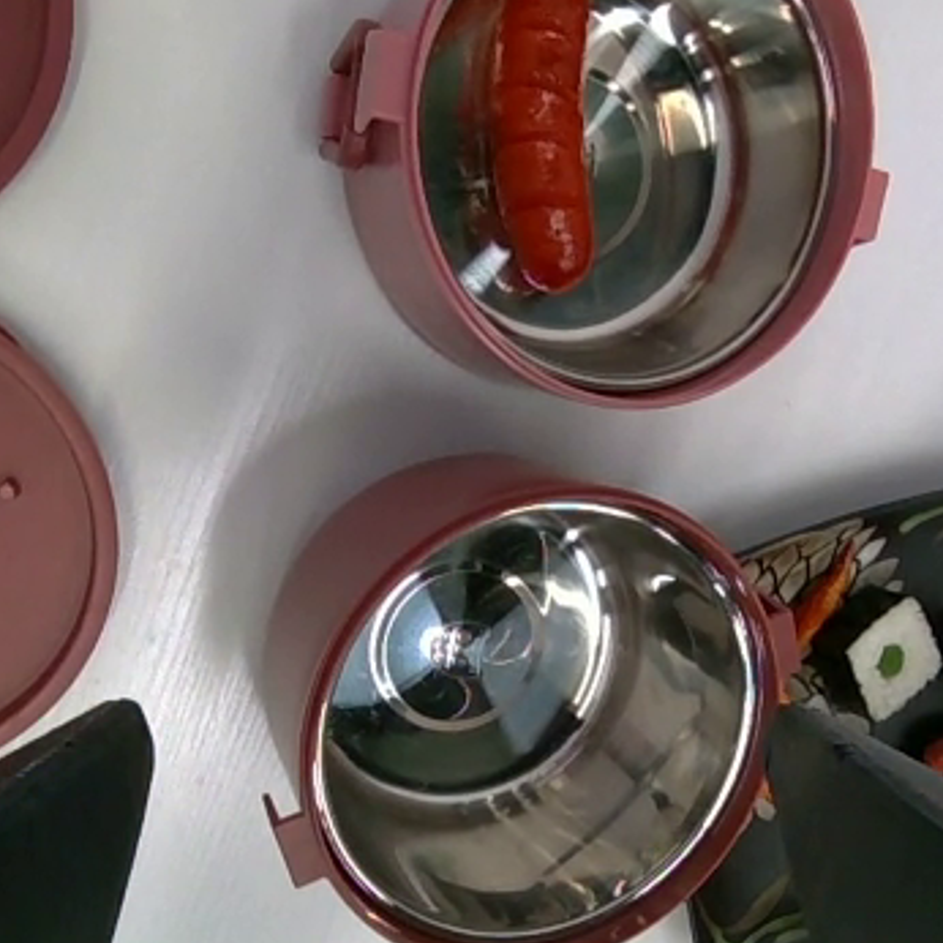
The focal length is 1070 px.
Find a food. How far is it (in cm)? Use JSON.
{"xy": [543, 20], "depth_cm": 30.9}
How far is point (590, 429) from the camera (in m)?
0.378
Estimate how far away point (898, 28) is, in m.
0.378
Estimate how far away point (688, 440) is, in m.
0.392
